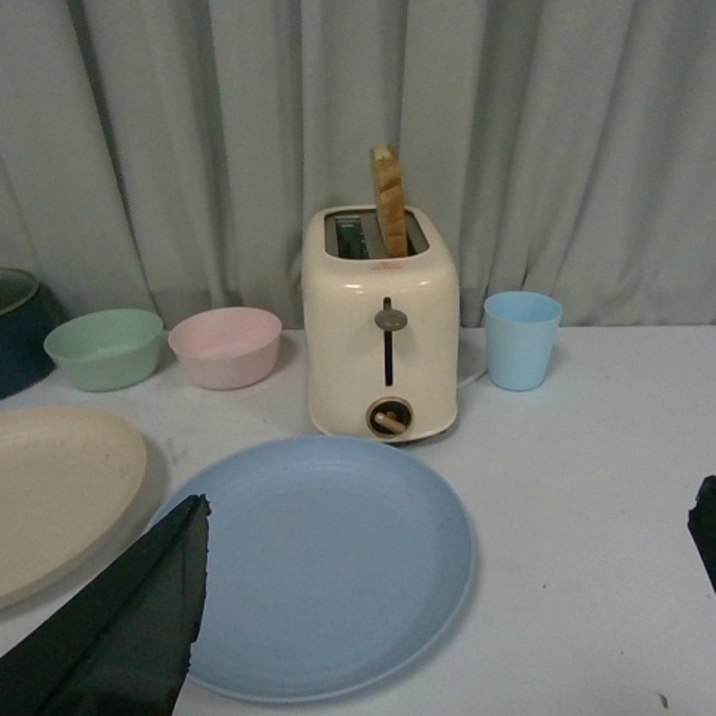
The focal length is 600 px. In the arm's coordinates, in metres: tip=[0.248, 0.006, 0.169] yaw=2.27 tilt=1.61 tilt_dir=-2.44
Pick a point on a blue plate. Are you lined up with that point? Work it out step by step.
Blue plate: pixel (342, 540)
Spot straight below the gripper: below the image
Gap right in the image: about -0.039 m
Gap up in the image: about 0.247 m
Image right, in the arm's axes = (cos(yaw), sin(yaw)) = (cos(2.27), sin(2.27)) = (-0.644, 0.765)
Image up, in the arm's axes = (-sin(yaw), cos(yaw)) = (-0.765, -0.644)
Move = gap right * image right + gap up * image up = -0.039 * (-0.644, 0.765) + 0.247 * (-0.765, -0.644) = (-0.164, -0.189) m
Goal = tip + move = (0.248, 0.006) + (-0.164, -0.189) = (0.084, -0.183) m
Length of the move = sqrt((-0.164)^2 + (-0.189)^2) = 0.250 m
Lined up (within 0.02 m)? 0.250 >= 0.02, so no
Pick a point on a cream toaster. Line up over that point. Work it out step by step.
Cream toaster: pixel (382, 313)
Spot straight below the gripper: below the image
Gap right in the image: about -0.008 m
Gap up in the image: about 0.342 m
Image right, in the arm's axes = (cos(yaw), sin(yaw)) = (cos(2.27), sin(2.27)) = (-0.644, 0.765)
Image up, in the arm's axes = (-sin(yaw), cos(yaw)) = (-0.765, -0.644)
Move = gap right * image right + gap up * image up = -0.008 * (-0.644, 0.765) + 0.342 * (-0.765, -0.644) = (-0.256, -0.226) m
Goal = tip + move = (0.248, 0.006) + (-0.256, -0.226) = (-0.008, -0.220) m
Length of the move = sqrt((-0.256)^2 + (-0.226)^2) = 0.341 m
Lined up before the move (within 0.02 m)? 0.341 >= 0.02, so no
